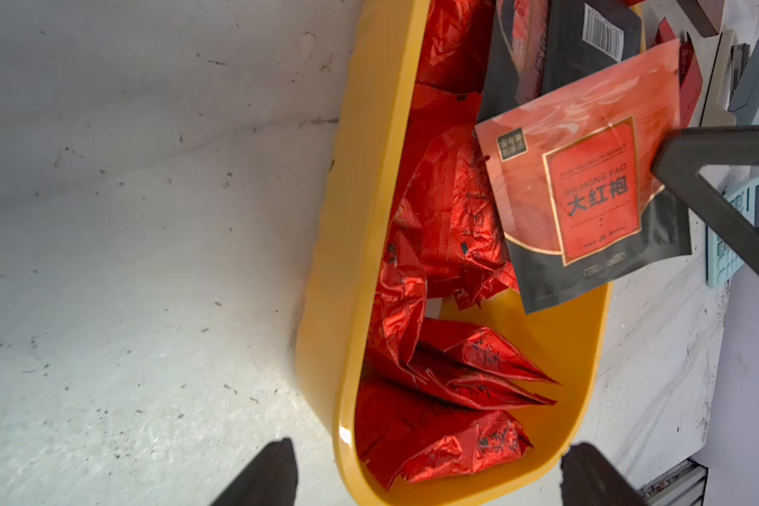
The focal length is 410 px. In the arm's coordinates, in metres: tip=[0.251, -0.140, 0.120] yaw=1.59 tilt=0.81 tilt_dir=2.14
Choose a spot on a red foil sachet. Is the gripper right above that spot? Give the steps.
Red foil sachet: at (422, 440)
Where the gripper would land: (350, 403)
Offset right in the image ≈ 0.035 m
Offset up in the image ≈ -0.028 m
Image right, in the arm's axes = (cos(yaw), sin(yaw)) = (cos(1.59), sin(1.59)) = (-0.019, 1.000)
Image up, in the arm's axes = (-sin(yaw), cos(yaw)) = (-1.000, -0.019)
Move = offset right × image right + offset up × image up = 0.035 × (-0.019, 1.000) + (-0.028) × (-1.000, -0.019) = (0.027, 0.036) m
Goal = tip + move = (0.251, -0.140) + (0.027, 0.036) = (0.278, -0.104) m
Distance to move = √(0.027² + 0.036²) = 0.045 m
Lined up (within 0.02 m)? 0.045 ≥ 0.02, so no
